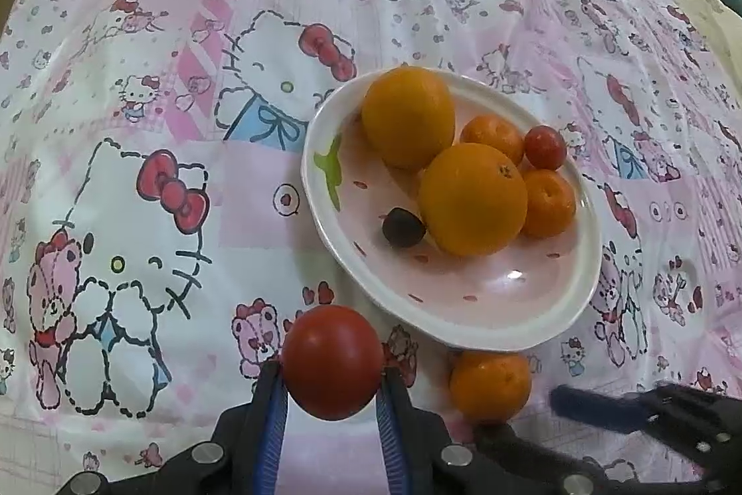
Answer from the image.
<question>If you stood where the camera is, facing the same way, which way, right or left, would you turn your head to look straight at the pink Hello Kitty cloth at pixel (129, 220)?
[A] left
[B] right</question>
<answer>A</answer>
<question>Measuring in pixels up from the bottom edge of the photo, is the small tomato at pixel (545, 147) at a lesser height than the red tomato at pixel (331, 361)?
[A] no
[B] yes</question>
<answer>A</answer>
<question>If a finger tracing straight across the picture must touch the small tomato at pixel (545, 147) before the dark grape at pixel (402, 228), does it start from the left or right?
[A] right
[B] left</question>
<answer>A</answer>
